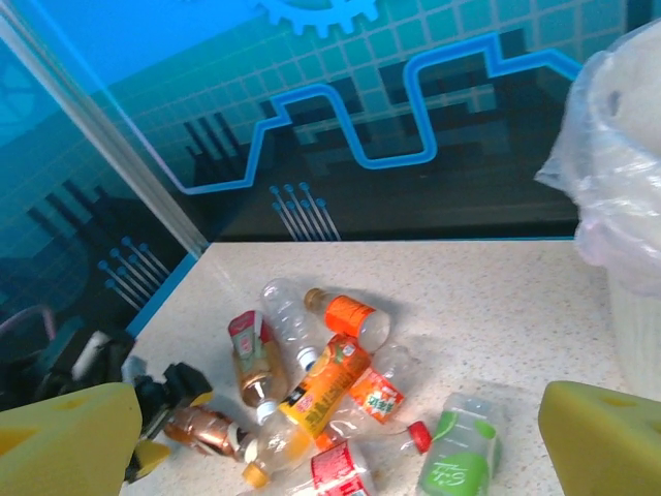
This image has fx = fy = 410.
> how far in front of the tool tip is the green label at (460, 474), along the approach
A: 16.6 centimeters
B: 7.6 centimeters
A
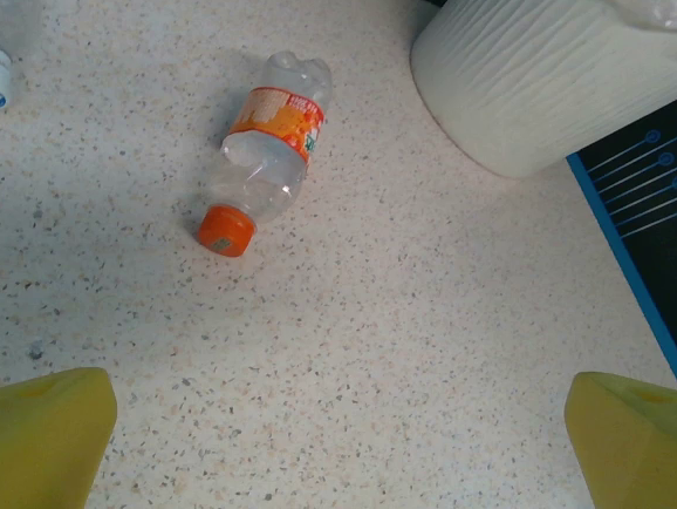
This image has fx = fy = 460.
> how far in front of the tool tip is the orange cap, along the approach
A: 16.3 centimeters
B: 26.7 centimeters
A
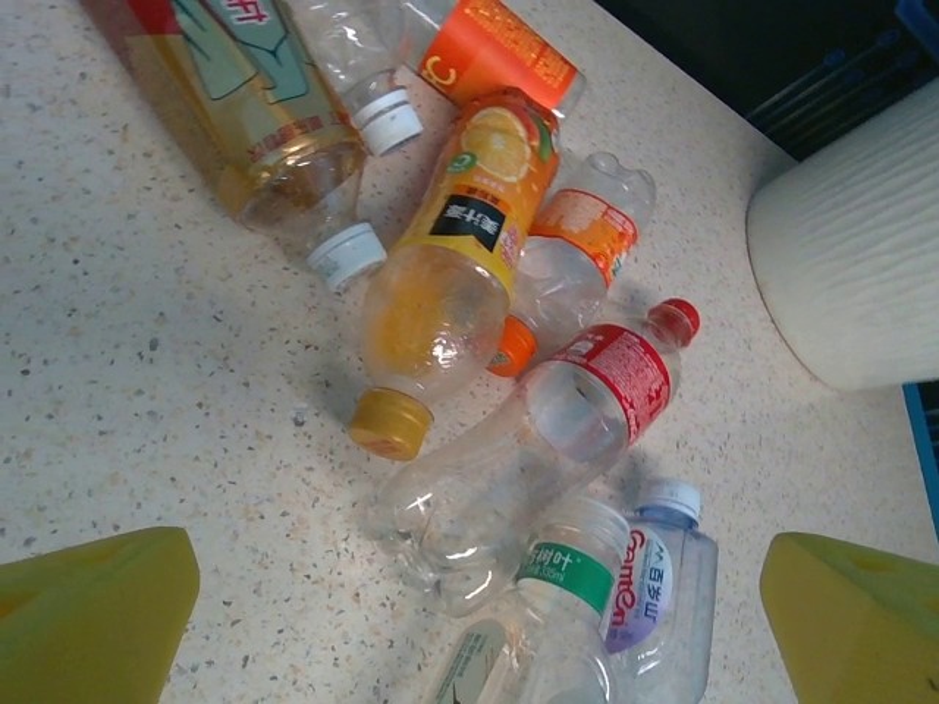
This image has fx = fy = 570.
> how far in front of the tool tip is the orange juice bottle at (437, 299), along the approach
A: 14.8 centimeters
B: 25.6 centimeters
A
